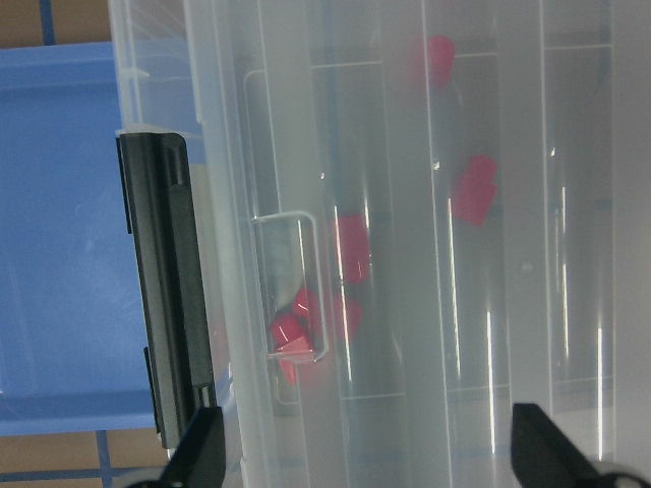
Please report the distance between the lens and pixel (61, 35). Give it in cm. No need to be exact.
40 centimeters from the camera.

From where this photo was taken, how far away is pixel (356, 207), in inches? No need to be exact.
Around 17 inches.

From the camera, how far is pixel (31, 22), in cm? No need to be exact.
Estimated at 40 centimeters.

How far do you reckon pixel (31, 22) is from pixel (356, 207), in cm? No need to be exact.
That's roughly 32 centimeters.

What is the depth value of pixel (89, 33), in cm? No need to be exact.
Somewhere near 40 centimeters.

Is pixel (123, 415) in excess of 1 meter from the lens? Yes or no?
no

